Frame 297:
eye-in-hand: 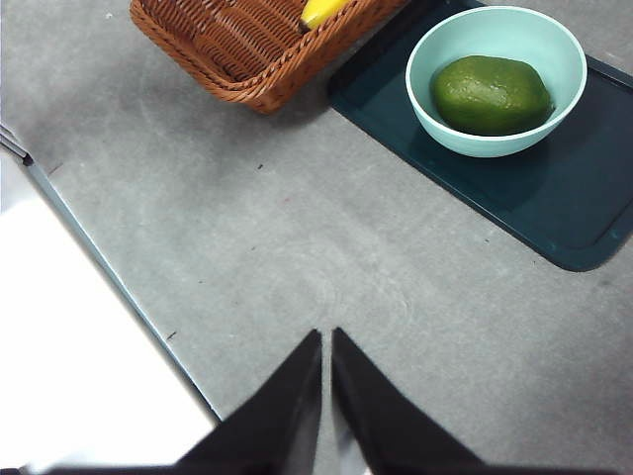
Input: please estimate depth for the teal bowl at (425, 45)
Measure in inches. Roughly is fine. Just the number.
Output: 13
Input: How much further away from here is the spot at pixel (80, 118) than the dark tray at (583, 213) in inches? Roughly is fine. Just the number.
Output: 6
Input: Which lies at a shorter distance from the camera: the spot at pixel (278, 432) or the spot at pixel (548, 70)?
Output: spot at pixel (278, 432)
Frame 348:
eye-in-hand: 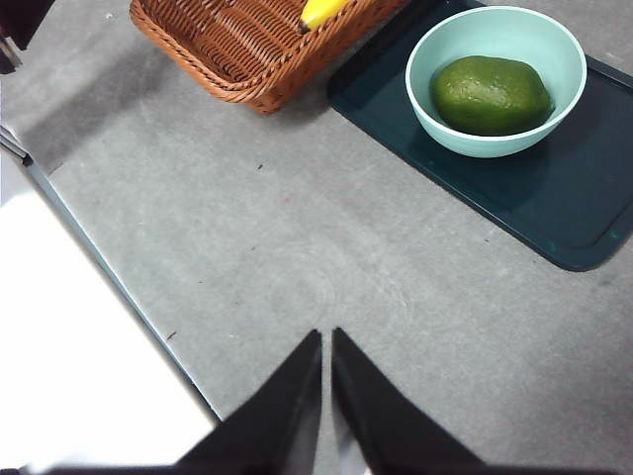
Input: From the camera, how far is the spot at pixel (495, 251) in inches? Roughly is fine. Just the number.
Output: 13
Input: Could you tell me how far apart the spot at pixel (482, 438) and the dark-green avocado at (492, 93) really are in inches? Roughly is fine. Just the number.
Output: 9
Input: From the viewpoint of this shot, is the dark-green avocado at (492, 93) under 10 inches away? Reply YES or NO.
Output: NO.
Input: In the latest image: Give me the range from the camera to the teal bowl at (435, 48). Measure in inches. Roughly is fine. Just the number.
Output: 13
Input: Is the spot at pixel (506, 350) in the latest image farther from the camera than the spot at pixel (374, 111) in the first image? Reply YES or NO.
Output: NO.
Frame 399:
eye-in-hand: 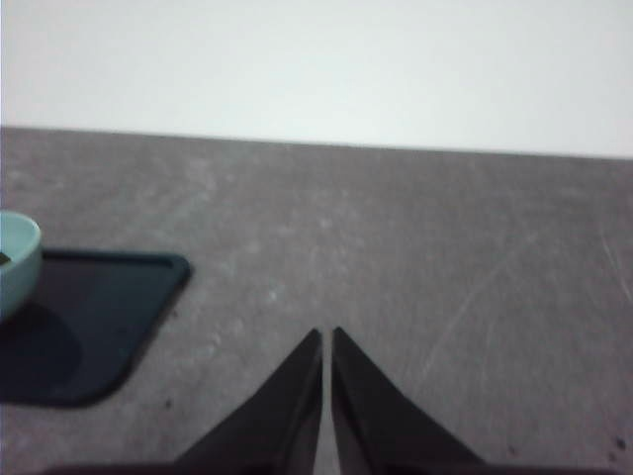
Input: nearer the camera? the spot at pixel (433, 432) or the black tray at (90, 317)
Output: spot at pixel (433, 432)
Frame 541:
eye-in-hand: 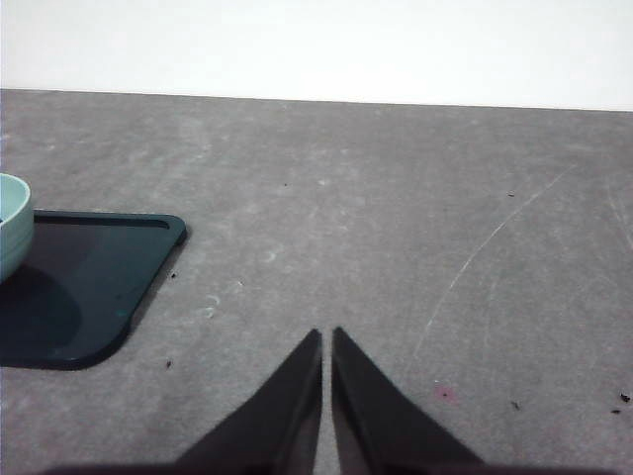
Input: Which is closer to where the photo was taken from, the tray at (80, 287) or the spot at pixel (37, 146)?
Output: tray at (80, 287)
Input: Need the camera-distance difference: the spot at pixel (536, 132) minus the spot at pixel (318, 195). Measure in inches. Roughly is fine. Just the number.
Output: 6
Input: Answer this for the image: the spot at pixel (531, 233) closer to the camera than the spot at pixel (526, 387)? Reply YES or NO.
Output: NO.
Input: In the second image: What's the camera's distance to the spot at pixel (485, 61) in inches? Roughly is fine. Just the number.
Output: 13
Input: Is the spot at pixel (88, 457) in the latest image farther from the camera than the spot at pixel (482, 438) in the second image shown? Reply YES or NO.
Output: NO.
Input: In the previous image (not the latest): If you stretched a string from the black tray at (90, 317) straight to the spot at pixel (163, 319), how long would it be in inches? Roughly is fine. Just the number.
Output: 2
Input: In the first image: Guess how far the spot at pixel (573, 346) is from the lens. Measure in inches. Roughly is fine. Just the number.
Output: 11
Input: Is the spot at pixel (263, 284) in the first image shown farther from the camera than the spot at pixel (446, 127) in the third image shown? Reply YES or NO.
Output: NO.
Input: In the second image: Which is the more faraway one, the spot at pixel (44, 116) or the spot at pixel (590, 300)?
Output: spot at pixel (44, 116)
